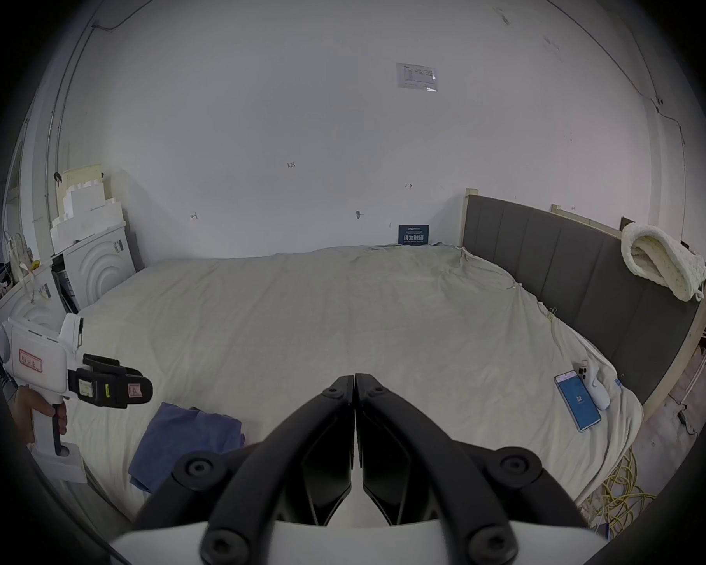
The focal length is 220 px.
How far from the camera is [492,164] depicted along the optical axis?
101.9cm

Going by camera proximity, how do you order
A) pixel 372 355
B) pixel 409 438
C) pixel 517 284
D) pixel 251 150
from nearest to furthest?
pixel 409 438
pixel 372 355
pixel 517 284
pixel 251 150

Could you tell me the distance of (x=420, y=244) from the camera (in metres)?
1.23

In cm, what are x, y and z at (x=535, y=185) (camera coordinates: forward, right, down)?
(106.0, 122.4, -65.1)

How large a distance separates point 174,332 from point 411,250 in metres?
1.04

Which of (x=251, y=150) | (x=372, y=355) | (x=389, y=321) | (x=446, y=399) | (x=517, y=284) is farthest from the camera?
(x=251, y=150)

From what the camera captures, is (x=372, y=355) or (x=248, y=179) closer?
(x=372, y=355)

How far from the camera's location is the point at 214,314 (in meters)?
0.61

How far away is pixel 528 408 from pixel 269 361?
1.799ft

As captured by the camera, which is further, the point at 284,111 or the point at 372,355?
the point at 284,111

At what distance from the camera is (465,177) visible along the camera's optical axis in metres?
1.06

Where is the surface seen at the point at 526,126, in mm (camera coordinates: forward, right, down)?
(883, 1113, -1004)

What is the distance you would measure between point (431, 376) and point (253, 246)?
113.9 centimetres

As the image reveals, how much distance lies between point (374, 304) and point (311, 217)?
70.3 centimetres

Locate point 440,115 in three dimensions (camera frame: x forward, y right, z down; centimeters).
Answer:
(90.6, 46.8, -90.1)

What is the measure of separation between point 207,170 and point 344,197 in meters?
0.81

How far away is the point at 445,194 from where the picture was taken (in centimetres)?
110.6

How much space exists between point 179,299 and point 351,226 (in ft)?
2.95

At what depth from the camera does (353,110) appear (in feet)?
2.95

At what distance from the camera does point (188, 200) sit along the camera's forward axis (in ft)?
3.38

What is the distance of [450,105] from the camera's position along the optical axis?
0.88m

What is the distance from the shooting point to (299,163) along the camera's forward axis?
3.308 feet

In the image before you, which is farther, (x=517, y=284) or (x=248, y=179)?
(x=248, y=179)
